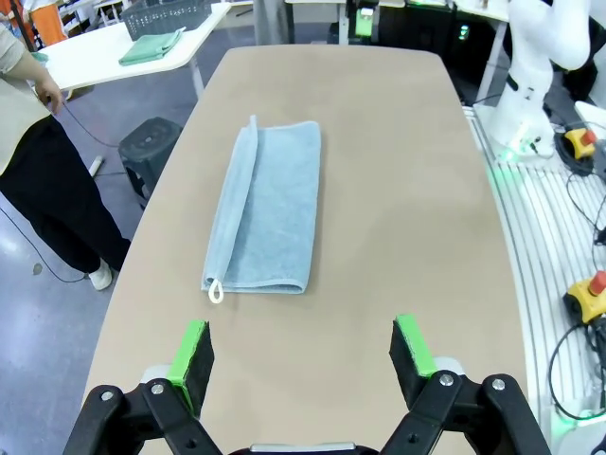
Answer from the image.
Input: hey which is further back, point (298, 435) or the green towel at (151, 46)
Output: The green towel at (151, 46).
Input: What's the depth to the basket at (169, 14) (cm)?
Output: 95.8 cm.
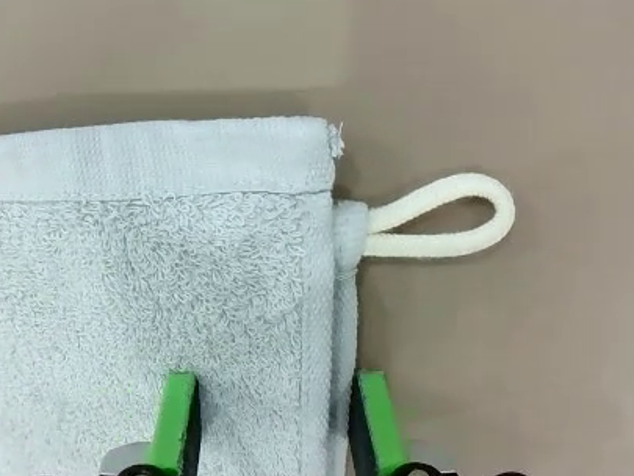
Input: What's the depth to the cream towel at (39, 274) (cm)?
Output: 14.3 cm.
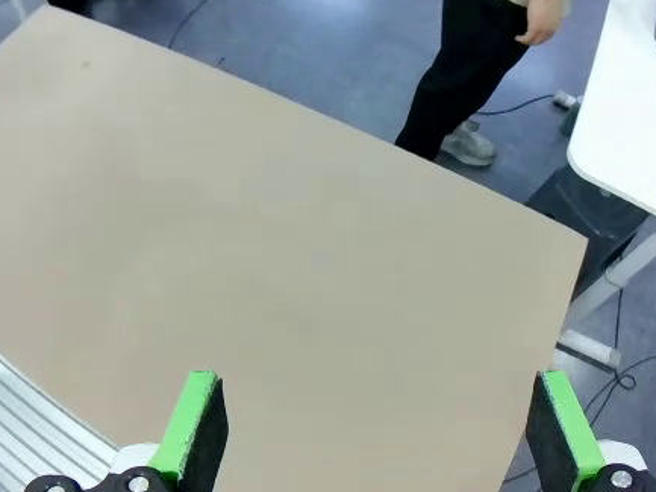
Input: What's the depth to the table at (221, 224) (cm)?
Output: 80.3 cm.
